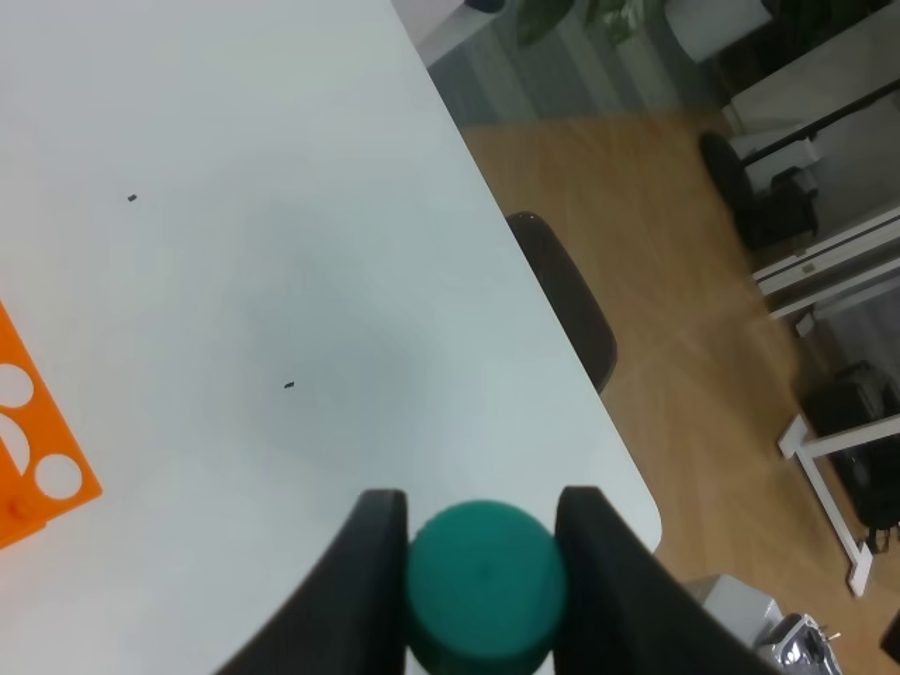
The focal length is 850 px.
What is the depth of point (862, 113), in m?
3.886
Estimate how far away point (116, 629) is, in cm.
33.6
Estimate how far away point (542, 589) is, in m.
0.102
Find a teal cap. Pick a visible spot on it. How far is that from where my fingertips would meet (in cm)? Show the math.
Where the fingertips would meet: at (481, 550), depth: about 12.4 cm
Teal cap: at (485, 580), depth: about 10.2 cm
Forward = object depth - fingertip depth = 10.2 - 12.4 = -2.2 cm
Right of the fingertips: about 0.0 cm
Down from the fingertips: about -0.2 cm
Total distance = sqrt(forward^2 + right^2 + down^2) = sqrt((-2.2)^2 + 0.0^2 + (-0.2)^2) = 2.2 cm
